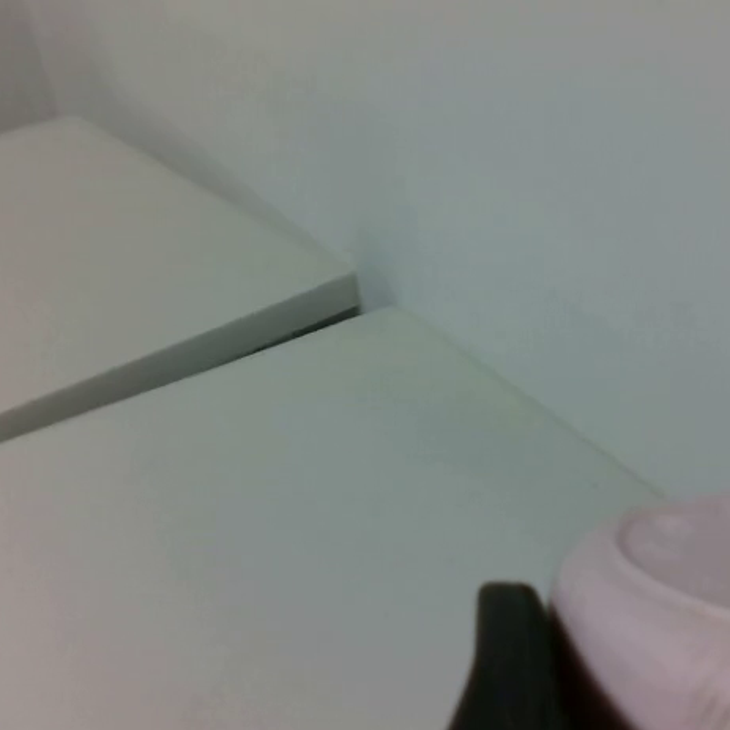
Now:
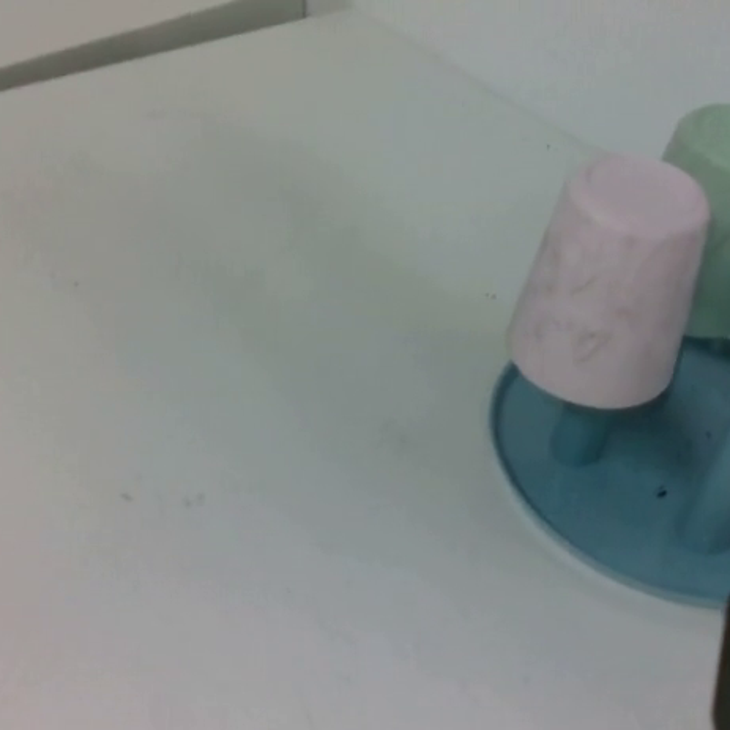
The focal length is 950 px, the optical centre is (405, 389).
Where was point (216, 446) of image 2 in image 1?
out of view
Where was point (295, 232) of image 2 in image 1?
[258, 665]
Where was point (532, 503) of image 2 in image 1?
out of view
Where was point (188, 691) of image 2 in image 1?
out of view
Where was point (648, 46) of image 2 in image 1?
[692, 411]
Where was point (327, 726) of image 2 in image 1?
out of view
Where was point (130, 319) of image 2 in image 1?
out of view
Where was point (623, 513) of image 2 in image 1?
out of view
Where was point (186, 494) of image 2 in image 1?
out of view
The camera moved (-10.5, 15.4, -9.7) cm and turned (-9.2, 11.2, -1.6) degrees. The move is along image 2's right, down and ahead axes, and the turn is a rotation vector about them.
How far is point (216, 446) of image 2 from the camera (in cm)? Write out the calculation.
Same point in image 1: out of view, so can't triangulate
Estimated depth: about 43.9 cm
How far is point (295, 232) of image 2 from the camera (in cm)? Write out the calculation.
Same point in image 1: (258, 665)
Lens distortion: small
Corrected for the turn = (258, 665) rotated by (9.2, -11.2, 1.6) degrees = (62, 508)
Parallax in y = 508 - 232 = 276 px
Pixels from centre = 508 - 389 = 119 px
Depth = (focal length * move down - pixels from centre * move ahead) / parallax = (950 * 15.4 - 119 * (-9.7)) / 276 = (14630 - (-1154.3)) / 276 = 15784.3 / 276 = 57.2 cm
